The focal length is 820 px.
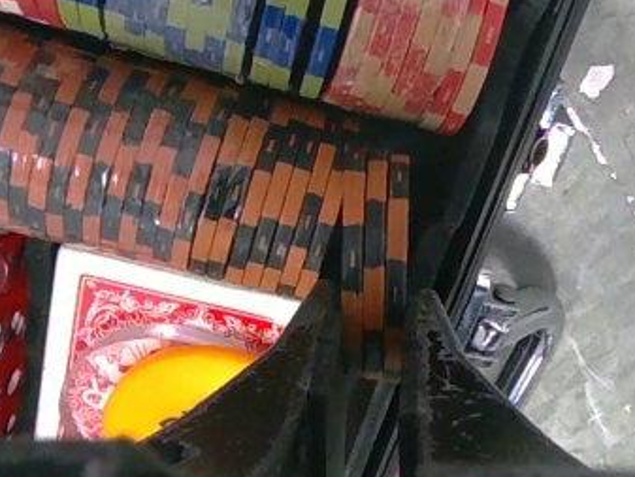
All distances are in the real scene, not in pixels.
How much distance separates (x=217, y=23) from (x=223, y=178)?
2.9cm

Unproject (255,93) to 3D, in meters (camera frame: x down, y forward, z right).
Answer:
(-0.028, 0.157, -0.011)

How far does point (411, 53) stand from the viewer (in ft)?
0.429

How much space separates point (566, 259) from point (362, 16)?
103mm

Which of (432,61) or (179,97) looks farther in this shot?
(179,97)

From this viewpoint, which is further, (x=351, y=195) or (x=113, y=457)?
(x=351, y=195)

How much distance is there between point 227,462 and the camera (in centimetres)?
7.3

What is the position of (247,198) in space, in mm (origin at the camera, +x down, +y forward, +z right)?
(-7, 150, -12)

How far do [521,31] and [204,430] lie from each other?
0.299 ft

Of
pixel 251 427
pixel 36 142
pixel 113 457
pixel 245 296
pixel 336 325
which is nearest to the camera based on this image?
pixel 113 457

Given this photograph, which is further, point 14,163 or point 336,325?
point 14,163

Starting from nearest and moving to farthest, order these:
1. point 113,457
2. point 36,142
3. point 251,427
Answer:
point 113,457
point 251,427
point 36,142

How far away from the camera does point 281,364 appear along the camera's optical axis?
0.102 meters

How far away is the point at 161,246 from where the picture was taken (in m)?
0.156

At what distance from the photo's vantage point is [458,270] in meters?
0.167

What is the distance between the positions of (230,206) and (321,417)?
0.070m

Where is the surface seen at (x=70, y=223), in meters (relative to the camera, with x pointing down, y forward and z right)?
(-0.003, 0.155, -0.044)

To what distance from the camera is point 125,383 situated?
7.53 inches

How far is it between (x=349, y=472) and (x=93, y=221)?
7.9 centimetres

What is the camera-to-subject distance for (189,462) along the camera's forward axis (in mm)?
73

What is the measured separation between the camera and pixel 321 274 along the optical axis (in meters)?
0.159

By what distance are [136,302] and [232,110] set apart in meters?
0.058

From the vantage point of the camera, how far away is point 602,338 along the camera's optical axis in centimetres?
21.6
